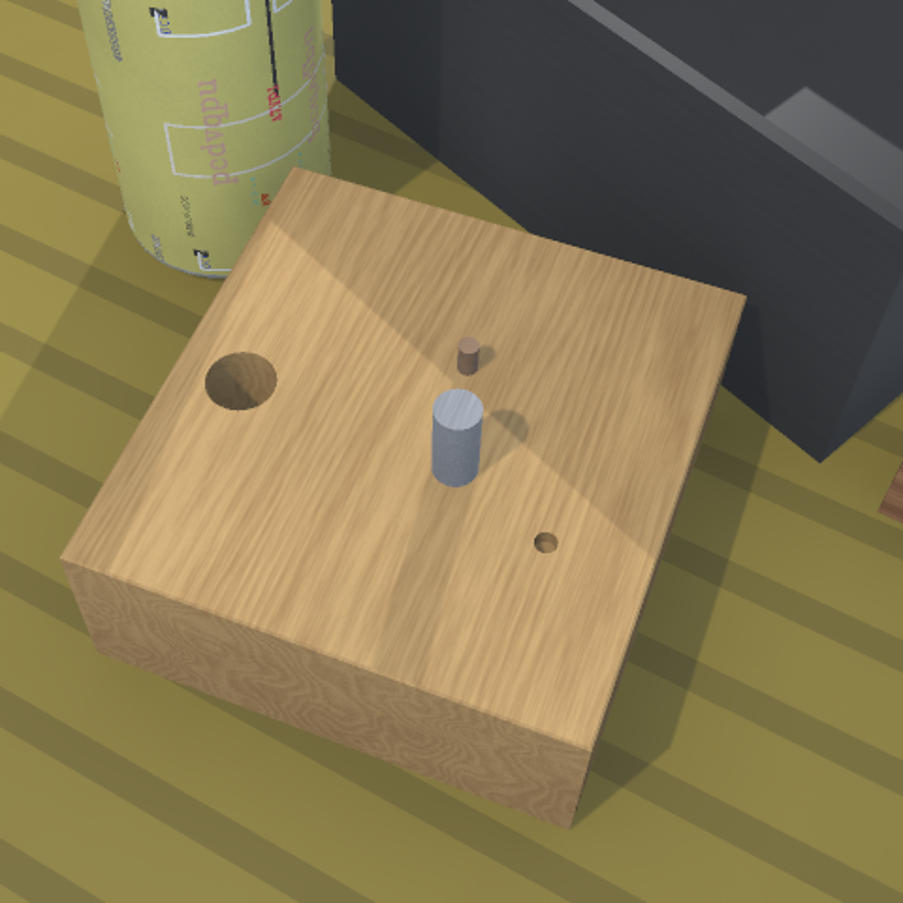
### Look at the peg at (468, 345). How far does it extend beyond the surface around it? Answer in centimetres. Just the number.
0.7

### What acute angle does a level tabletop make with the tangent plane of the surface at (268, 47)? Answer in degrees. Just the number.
90

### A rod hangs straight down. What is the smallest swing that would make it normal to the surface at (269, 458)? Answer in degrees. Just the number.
0

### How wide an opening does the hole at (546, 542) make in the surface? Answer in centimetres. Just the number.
0.5

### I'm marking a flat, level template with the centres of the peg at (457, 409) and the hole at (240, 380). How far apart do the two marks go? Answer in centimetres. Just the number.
4.8

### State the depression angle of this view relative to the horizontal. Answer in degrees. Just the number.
56

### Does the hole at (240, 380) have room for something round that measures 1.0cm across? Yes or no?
yes

